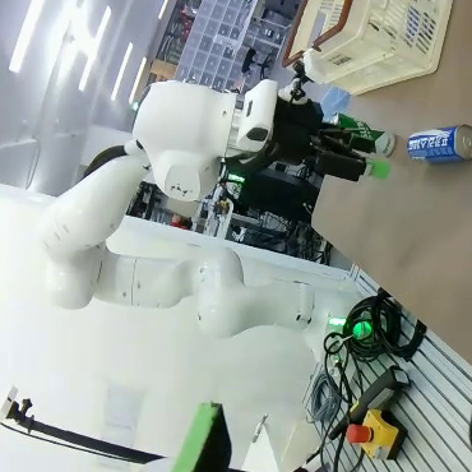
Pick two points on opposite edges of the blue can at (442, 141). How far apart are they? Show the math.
Actual span: about 5.5 cm
Endpoints: (441, 128), (445, 163)
Apparent span = sqrt((445 - 441)^2 + (163 - 128)^2) = 35 px
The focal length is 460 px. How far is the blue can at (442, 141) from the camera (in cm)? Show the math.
Distance from the camera = focal length * actual span / apparent span = 460 * 5.5 / 35 = 72.3 cm
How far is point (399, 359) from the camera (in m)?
0.882
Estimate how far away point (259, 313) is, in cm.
100.9
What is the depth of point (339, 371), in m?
1.025
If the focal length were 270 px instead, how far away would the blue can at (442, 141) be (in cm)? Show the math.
Distance from the camera = focal length * actual span / apparent span = 270 * 5.5 / 35 = 42.4 cm
